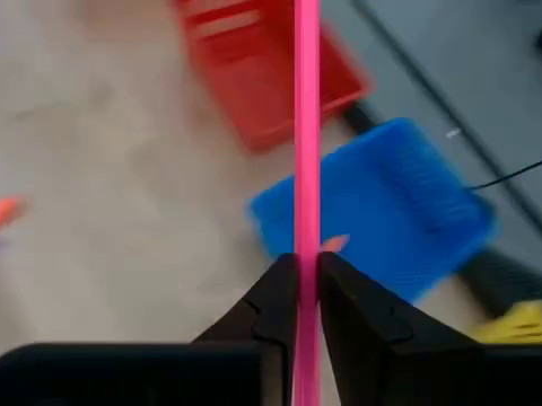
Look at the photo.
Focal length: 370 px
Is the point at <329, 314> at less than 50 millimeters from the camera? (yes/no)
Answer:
no
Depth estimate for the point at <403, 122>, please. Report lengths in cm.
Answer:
28.9 centimeters
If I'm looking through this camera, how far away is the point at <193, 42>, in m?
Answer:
0.284 meters
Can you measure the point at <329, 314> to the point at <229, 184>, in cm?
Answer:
22.1 centimeters
